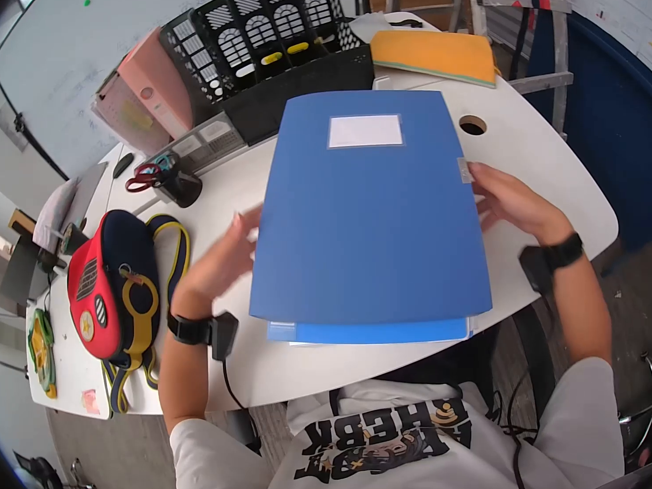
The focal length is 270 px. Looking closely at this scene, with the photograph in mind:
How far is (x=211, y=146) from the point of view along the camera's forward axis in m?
0.54

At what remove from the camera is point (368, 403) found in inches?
14.03

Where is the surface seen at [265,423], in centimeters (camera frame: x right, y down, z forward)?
(-28.9, 80.2, 100.6)

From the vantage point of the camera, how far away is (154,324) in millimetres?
439

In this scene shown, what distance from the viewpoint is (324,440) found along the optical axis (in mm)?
325

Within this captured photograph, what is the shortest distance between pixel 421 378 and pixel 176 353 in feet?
1.31

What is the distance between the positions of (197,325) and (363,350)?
224 millimetres

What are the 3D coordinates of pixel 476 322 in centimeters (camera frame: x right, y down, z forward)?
(17.2, 9.4, 27.2)

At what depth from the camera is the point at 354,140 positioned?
304mm

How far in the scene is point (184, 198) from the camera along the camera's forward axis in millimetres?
529

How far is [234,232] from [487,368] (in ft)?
1.90

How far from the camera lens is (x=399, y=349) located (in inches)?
13.54

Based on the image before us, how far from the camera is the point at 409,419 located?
1.028ft

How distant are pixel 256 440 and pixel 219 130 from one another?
58.7 cm

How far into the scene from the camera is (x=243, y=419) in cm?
40.5

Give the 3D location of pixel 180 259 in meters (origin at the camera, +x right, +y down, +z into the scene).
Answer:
(-0.292, 0.032, 0.489)

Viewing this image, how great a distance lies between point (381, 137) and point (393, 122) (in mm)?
34

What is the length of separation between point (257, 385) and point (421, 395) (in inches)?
9.59
